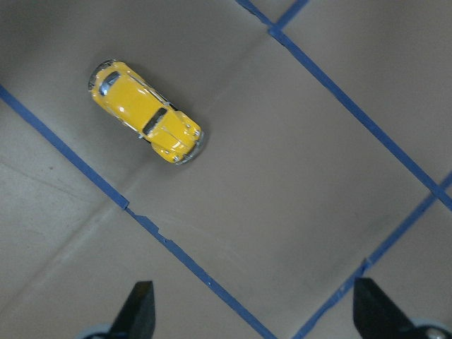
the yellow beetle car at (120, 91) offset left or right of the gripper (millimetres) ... left: 112
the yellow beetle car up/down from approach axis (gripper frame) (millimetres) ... up: 113
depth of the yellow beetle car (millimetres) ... 305
